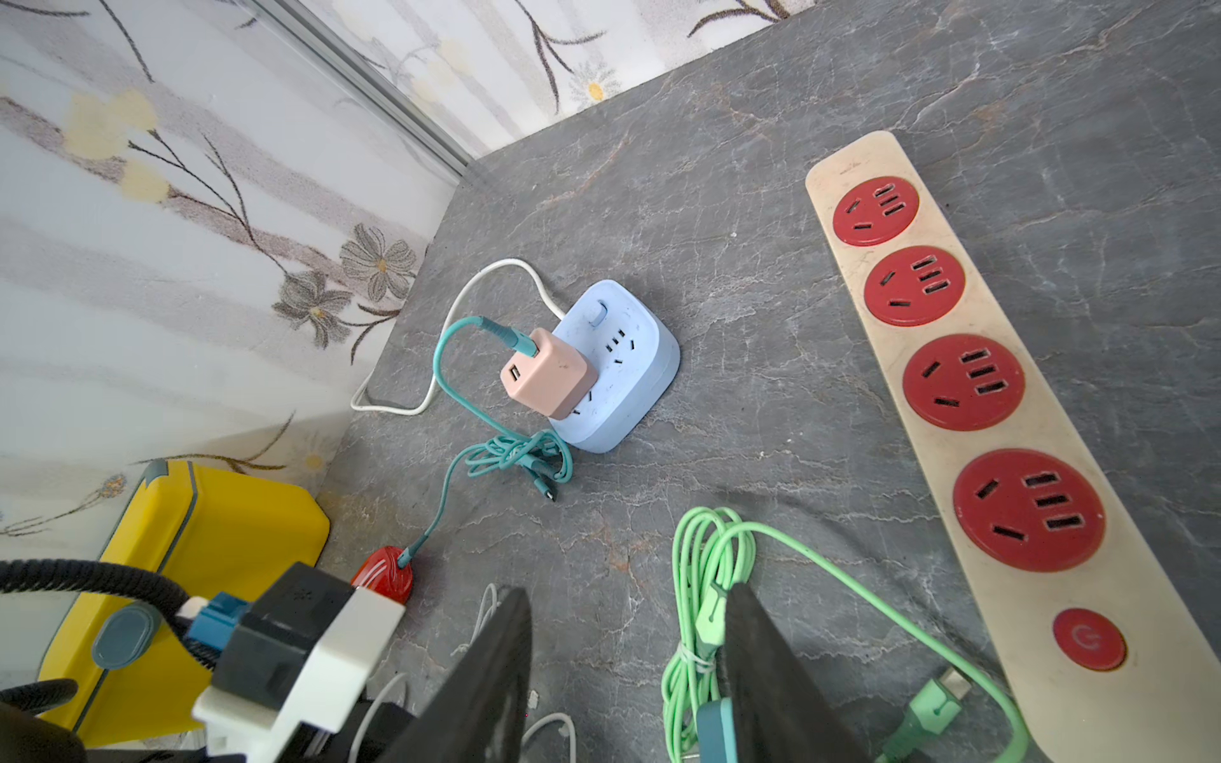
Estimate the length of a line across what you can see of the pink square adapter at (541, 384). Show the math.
Actual size ≈ 4.4 cm
Edges: (525, 405), (572, 346)
Apparent size = √((572 − 525)² + (405 − 346)²) = 75 px
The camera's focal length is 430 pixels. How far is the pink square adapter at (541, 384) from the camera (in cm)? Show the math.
Depth = focal length × actual size / apparent size = 430 × 4.4 / 75 = 25.2 cm
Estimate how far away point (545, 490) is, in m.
0.310
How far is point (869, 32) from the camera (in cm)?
29.2
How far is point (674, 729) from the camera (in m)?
0.190
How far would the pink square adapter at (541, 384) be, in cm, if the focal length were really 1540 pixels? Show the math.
Depth = focal length × actual size / apparent size = 1540 × 4.4 / 75 = 90.3 cm
